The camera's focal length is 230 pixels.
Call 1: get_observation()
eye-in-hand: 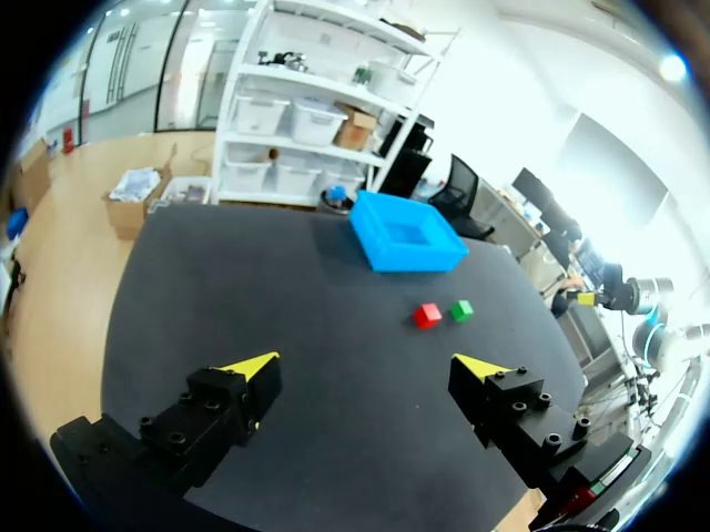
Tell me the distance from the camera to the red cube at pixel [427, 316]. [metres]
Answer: The red cube at pixel [427, 316] has a depth from the camera of 0.36 m.
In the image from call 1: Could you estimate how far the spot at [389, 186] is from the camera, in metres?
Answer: The spot at [389, 186] appears at a camera distance of 1.84 m.
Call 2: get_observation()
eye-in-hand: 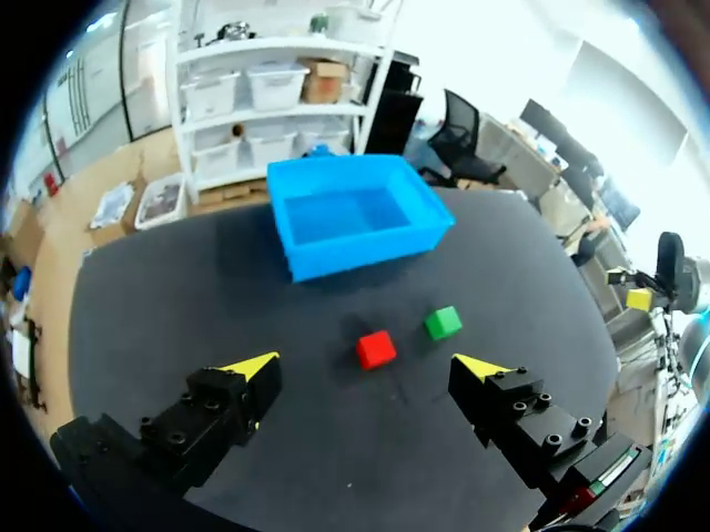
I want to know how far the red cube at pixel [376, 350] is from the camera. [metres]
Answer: The camera is separated from the red cube at pixel [376, 350] by 0.23 m.
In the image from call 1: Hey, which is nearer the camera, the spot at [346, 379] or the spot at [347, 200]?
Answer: Comparing how far the spot at [346, 379] and the spot at [347, 200] are from the camera, the nearer is the spot at [346, 379].
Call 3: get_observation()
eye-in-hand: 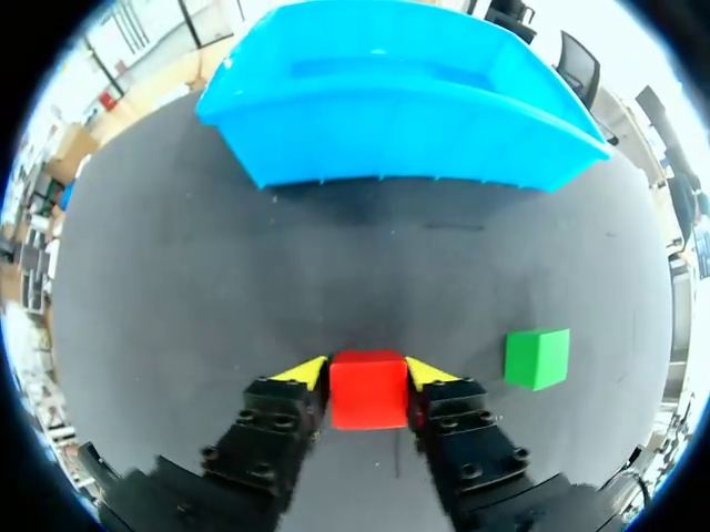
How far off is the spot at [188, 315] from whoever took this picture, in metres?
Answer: In camera coordinates, the spot at [188, 315] has a depth of 0.11 m.
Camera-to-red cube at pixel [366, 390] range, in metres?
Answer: The camera sees the red cube at pixel [366, 390] at a depth of 0.08 m.
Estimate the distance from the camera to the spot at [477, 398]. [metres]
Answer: Along the camera's viewing axis, the spot at [477, 398] is 0.06 m out.
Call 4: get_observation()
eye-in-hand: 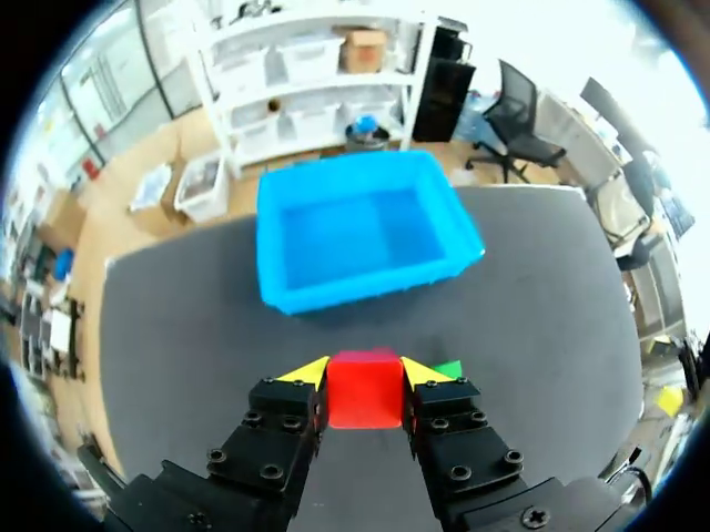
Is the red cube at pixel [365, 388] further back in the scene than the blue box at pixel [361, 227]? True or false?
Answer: false
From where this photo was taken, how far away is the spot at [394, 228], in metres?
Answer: The camera sees the spot at [394, 228] at a depth of 0.31 m.
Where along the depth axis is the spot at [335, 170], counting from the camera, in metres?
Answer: The spot at [335, 170] lies at roughly 0.28 m from the camera.
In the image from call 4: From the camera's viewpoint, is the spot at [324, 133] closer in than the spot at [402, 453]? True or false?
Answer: false
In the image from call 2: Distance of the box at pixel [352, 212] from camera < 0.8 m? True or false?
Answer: true
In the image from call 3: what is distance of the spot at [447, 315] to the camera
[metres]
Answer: From the lens, the spot at [447, 315] is about 0.12 m away.
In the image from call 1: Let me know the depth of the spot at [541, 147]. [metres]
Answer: Along the camera's viewing axis, the spot at [541, 147] is 2.31 m out.
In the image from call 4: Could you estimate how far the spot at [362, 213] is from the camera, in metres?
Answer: The spot at [362, 213] sits 0.32 m from the camera.
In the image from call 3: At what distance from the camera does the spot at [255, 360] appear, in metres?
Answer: The spot at [255, 360] has a depth from the camera of 0.11 m.
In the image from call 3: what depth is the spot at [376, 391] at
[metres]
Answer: The spot at [376, 391] sits 0.08 m from the camera.
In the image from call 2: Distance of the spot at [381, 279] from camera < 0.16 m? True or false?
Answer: false
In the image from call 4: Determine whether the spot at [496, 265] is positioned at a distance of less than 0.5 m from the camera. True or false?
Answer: true
